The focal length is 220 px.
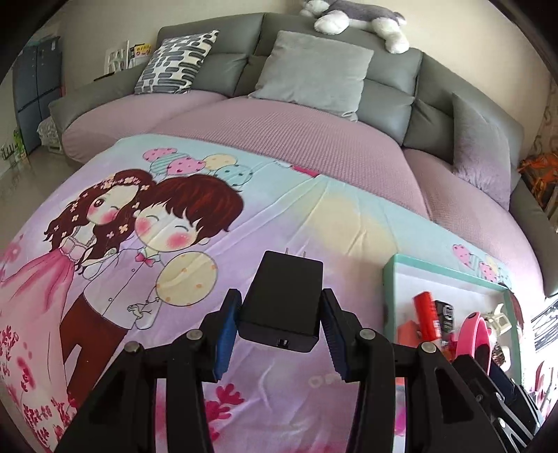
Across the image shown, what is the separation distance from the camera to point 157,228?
0.229m

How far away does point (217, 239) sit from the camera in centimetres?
23.4

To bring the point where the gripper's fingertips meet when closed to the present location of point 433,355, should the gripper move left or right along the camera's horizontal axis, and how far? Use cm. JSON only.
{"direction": "right", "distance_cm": 6.0}

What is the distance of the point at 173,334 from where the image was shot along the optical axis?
16.2cm

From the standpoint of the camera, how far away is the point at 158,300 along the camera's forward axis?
18.0cm

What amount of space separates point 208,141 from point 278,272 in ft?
1.323

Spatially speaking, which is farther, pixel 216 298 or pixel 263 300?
pixel 216 298

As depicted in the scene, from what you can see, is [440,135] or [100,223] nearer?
[100,223]

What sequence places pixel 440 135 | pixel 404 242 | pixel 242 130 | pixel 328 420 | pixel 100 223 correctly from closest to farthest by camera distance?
pixel 328 420 → pixel 100 223 → pixel 404 242 → pixel 242 130 → pixel 440 135

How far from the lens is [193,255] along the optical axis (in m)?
0.218

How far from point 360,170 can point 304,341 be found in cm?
40.5

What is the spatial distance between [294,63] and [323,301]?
0.832 m

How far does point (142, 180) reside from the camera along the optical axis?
10.89 inches

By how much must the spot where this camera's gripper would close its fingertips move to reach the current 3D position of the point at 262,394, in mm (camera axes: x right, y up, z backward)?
(-13, -92, -11)

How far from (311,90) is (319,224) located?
61.1 cm

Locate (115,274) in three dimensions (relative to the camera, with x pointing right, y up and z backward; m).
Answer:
(-0.179, -0.037, -0.184)

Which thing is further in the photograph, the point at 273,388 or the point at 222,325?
the point at 273,388

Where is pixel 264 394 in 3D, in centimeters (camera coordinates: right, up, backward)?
(-1.1, -12.6, -14.2)

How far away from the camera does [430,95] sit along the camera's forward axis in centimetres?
61.5

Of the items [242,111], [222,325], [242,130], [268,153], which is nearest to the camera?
[222,325]

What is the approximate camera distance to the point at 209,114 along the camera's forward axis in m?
0.522

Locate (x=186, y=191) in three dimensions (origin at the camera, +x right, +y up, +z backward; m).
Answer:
(-0.127, 0.067, -0.273)

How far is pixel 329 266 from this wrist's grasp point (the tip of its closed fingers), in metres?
0.118

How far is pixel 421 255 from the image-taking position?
0.264 metres

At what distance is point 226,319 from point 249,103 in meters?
0.722

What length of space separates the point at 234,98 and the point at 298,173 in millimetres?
583

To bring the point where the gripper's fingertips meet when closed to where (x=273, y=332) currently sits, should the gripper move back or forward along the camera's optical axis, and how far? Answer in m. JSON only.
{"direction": "back", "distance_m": 0.031}
